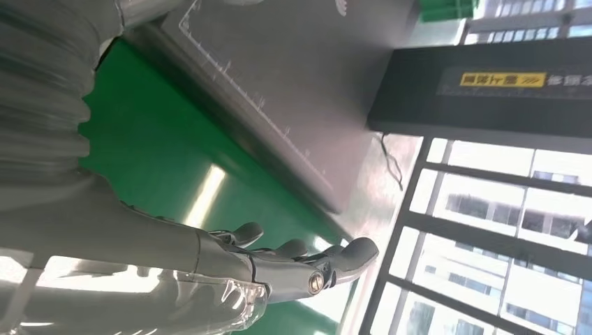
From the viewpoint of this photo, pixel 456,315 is 239 centimeters away.
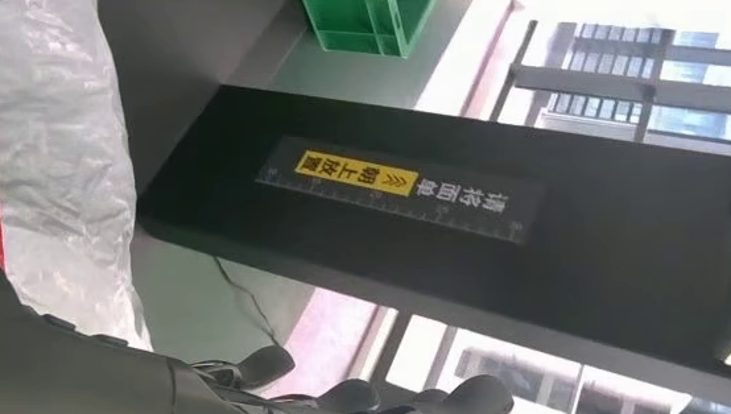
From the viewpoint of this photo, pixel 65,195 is 29 centimeters away.
